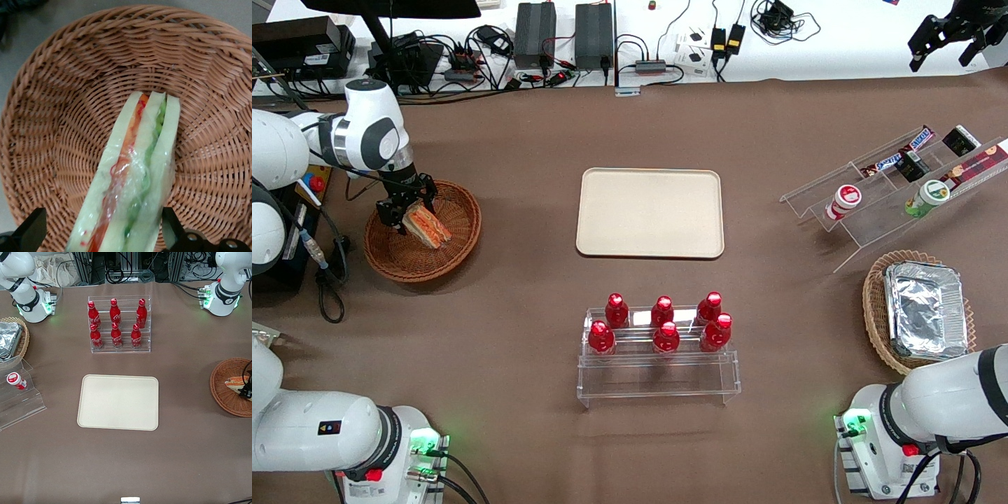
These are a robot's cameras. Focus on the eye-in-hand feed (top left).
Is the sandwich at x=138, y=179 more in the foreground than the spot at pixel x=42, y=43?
yes
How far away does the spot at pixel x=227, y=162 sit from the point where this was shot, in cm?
18.5 cm
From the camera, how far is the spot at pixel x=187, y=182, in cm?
20.0 cm
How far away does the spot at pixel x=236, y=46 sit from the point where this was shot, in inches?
5.2 in
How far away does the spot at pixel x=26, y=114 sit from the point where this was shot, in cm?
21.1 cm
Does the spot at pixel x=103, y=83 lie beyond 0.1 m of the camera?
yes
